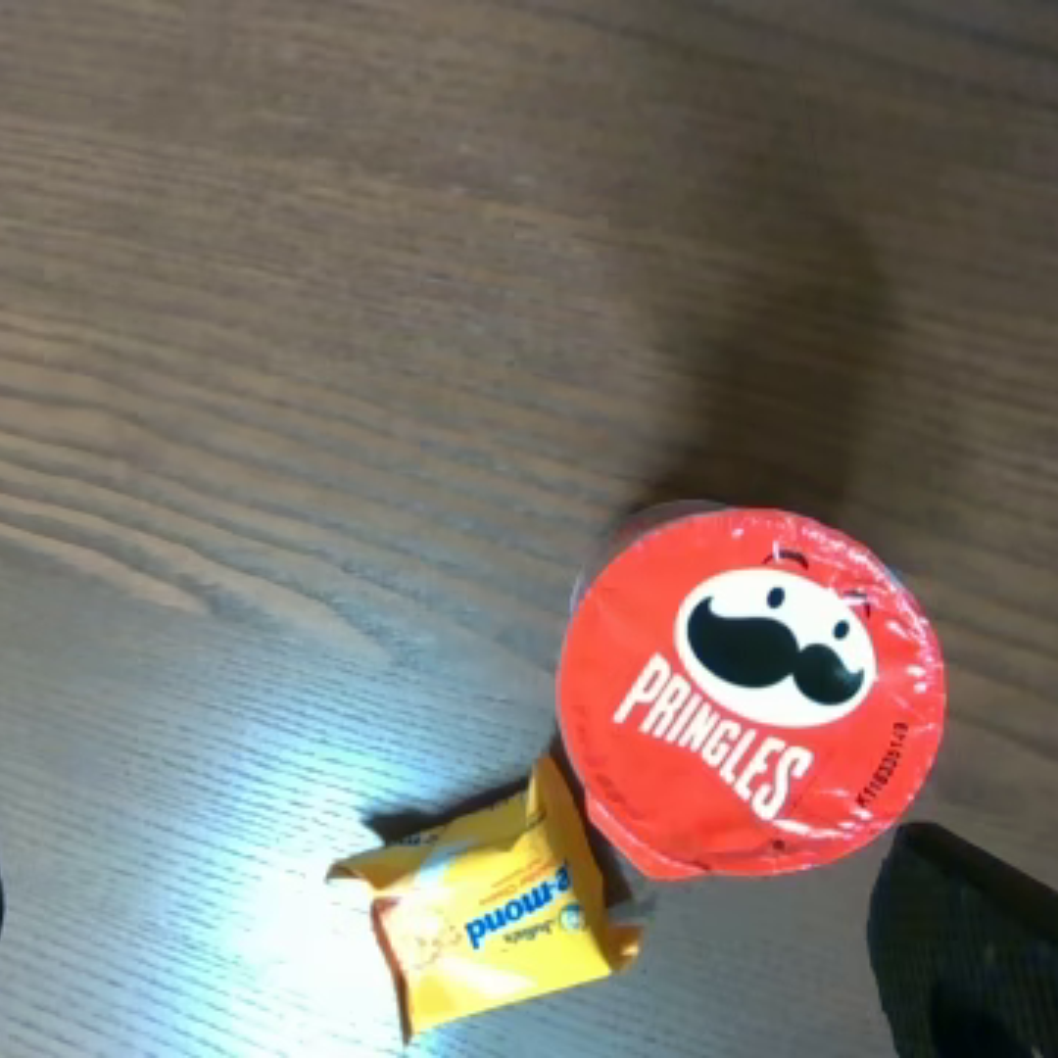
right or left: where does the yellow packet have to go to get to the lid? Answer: Right
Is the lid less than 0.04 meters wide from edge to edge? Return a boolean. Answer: False
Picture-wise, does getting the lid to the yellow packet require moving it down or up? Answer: Down
